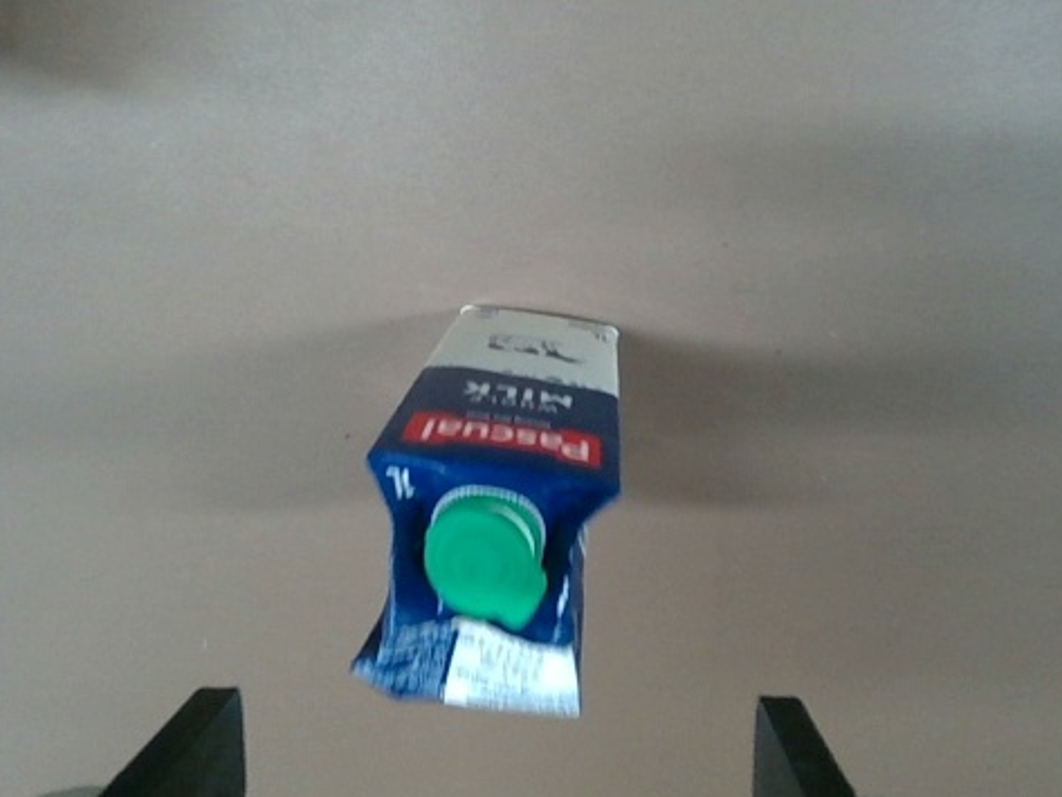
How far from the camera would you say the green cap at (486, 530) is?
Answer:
The green cap at (486, 530) sits about 22.9 centimetres away.
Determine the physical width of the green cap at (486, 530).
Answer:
That'd be about 3.1 centimetres.
